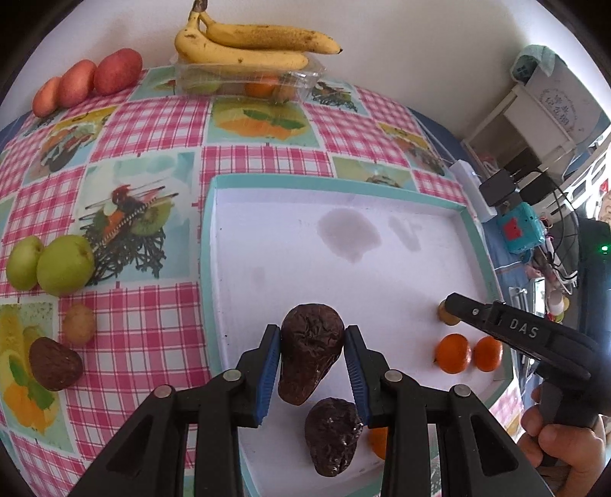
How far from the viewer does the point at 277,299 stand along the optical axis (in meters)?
0.150

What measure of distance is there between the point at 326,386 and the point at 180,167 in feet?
0.655

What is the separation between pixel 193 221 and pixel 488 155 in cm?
69.2

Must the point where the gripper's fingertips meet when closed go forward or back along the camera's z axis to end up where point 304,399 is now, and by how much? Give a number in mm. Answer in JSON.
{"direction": "back", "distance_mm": 21}

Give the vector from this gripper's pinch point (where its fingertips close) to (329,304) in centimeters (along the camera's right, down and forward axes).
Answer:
(1.4, -1.0, 3.1)

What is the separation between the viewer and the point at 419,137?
339 millimetres

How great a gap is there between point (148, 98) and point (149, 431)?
327mm

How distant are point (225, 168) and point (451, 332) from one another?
25.4cm

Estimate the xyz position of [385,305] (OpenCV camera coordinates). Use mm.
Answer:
(60, 29, 177)

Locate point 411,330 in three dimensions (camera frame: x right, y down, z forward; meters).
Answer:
(0.084, 0.051, 0.177)

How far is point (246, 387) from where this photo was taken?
0.232 ft

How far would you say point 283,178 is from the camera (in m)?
0.156

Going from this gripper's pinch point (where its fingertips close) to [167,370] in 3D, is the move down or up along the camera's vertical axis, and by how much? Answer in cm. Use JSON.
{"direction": "down", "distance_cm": 2.6}

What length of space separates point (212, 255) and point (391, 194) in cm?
16.0

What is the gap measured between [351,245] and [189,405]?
0.159 meters

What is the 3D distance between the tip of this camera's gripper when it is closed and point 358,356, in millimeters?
47

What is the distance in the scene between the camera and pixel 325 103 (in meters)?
0.277

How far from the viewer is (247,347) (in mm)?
133

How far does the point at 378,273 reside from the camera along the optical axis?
185 millimetres

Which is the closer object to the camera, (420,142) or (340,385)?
(340,385)

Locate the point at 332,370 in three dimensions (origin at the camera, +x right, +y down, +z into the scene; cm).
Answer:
(1.5, 6.7, 14.4)

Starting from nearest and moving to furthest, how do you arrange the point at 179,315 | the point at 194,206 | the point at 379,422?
the point at 379,422 → the point at 179,315 → the point at 194,206

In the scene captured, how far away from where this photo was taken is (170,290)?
13.0 cm

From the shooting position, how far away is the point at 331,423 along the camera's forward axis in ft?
0.343

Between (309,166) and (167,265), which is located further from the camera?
(309,166)

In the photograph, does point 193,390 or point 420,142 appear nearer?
point 193,390

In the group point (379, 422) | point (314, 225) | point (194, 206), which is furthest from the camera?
point (314, 225)
